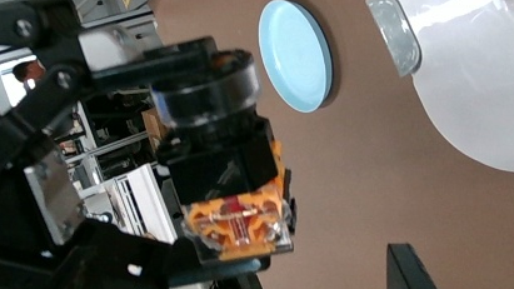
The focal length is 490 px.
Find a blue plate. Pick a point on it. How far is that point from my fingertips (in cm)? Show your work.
Where the fingertips would meet: pixel (243, 253), depth ≈ 16.4 cm
Blue plate: pixel (295, 55), depth ≈ 78.2 cm
Ahead = object depth - fingertip depth = 78.2 - 16.4 = 61.8 cm
Right of the fingertips ≈ 4.3 cm
Down from the fingertips ≈ -9.4 cm
Distance = √(ahead² + right² + down²) = √(61.8² + 4.3² + (-9.4)²) = 62.7 cm
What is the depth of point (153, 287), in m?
0.178
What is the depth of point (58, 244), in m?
0.168
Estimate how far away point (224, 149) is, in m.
0.150
